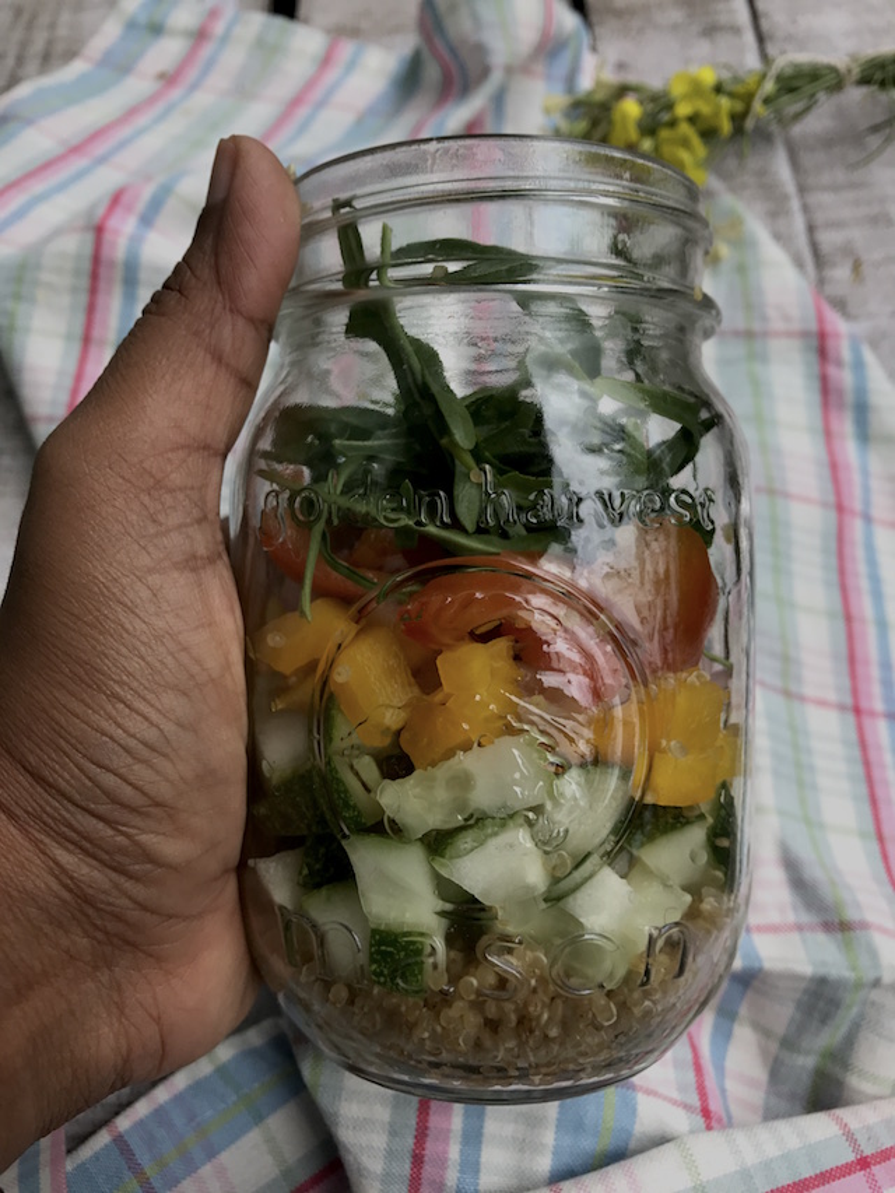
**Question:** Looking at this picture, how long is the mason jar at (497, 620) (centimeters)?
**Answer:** 13.3 cm

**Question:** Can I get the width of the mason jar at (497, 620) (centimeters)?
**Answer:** 7.0 cm

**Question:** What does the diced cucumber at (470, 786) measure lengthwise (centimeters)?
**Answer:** 2.2 cm

